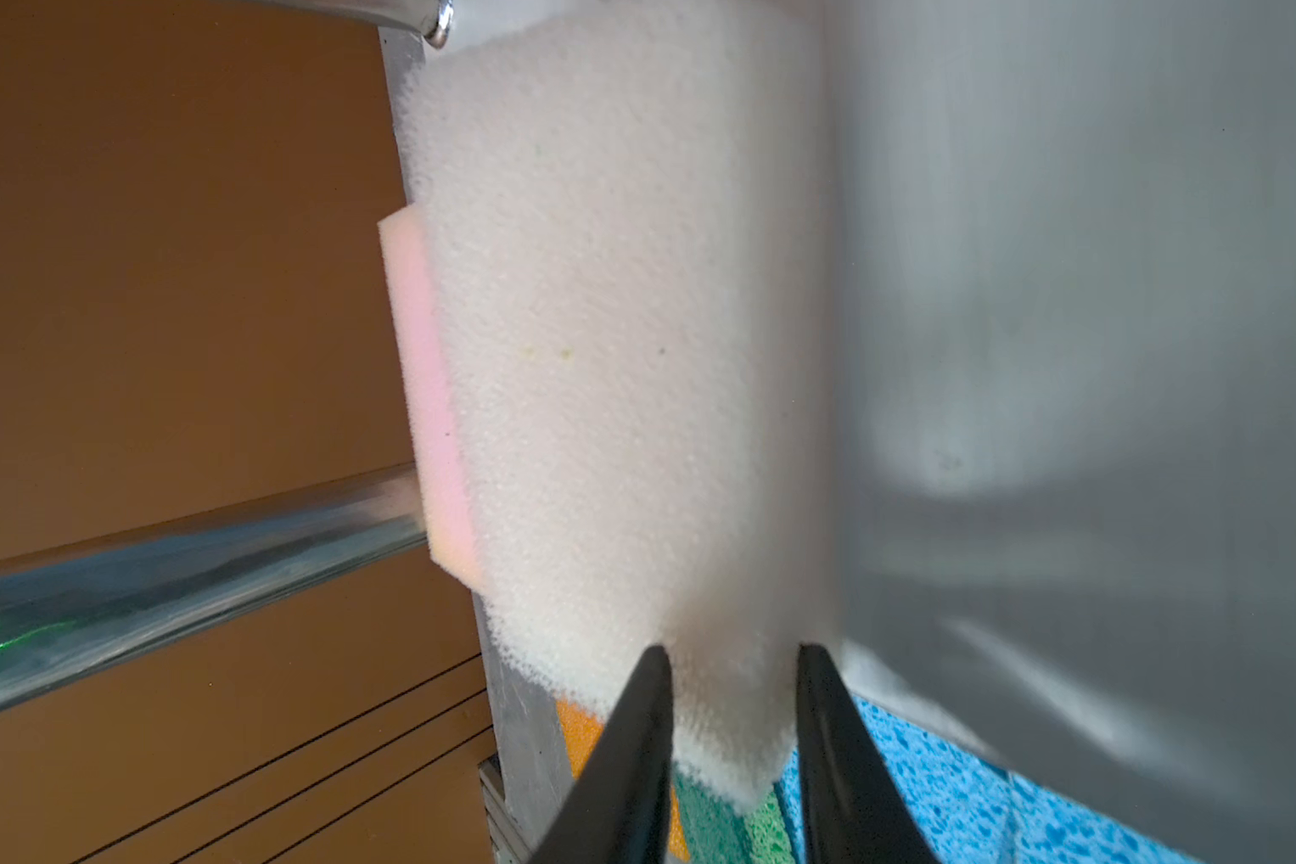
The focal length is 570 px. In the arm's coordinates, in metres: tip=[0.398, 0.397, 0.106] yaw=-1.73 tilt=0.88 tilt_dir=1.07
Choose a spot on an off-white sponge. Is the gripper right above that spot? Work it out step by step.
Off-white sponge: pixel (612, 146)
Going straight down, the gripper lands at: (725, 674)
Gap right in the picture ≈ -0.020 m
Gap up in the picture ≈ 0.079 m
Picture right, in the arm's axes = (cos(yaw), sin(yaw)) = (cos(-1.73), sin(-1.73)) = (-0.159, -0.987)
Picture up, in the arm's axes = (-sin(yaw), cos(yaw)) = (0.987, -0.159)
Move = gap right × picture right + gap up × picture up = -0.020 × (-0.159, -0.987) + 0.079 × (0.987, -0.159) = (0.081, 0.007) m
New position = tip + move = (0.398, 0.397) + (0.081, 0.007) = (0.479, 0.404) m
Length of the move = √(0.081² + 0.007²) = 0.081 m
Lined up (within 0.02 m)? 0.081 ≥ 0.02, so no
